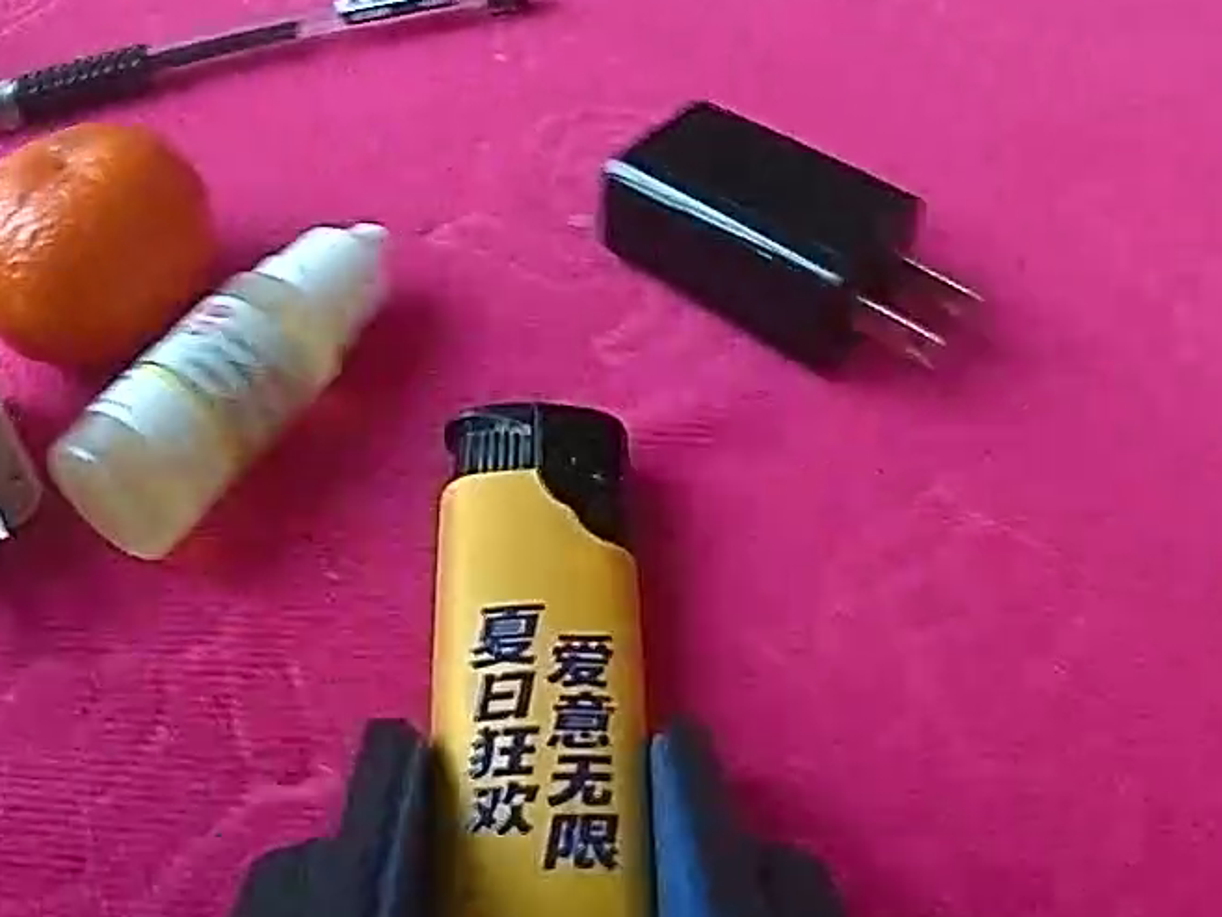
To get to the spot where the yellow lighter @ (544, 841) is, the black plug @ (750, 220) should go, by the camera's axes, 3.0 cm to the left, 7.3 cm down and 5.3 cm back.
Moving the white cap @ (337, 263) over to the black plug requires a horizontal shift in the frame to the right.
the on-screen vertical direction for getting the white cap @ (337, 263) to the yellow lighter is down
